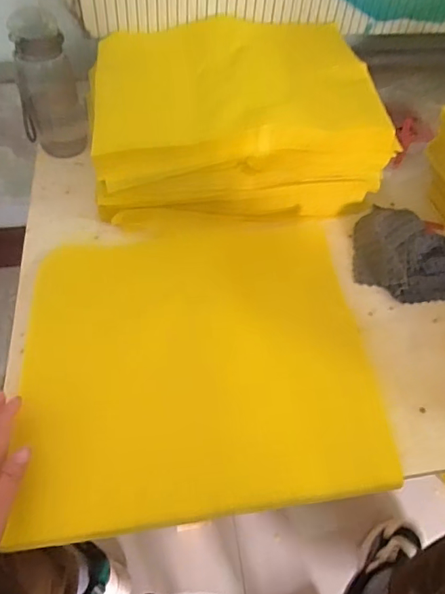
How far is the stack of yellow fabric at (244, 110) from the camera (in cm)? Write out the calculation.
Opposite edges: (92, 143), (395, 129)
Actual size ≈ 42.3 cm
Size in the image = √((395 - 92)² + (143 - 129)²) = 303 px
Focal length ≈ 460 px
Depth = focal length · actual size / size in the image = 460 · 42.3 / 303 = 64.2 cm
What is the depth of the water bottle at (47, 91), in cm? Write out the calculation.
Opposite edges: (36, 6), (62, 158)
Actual size ≈ 21.9 cm
Size in the image = √((62 - 36)² + (158 - 6)²) = 154 px
Depth = focal length · actual size / size in the image = 460 · 21.9 / 154 = 65.4 cm
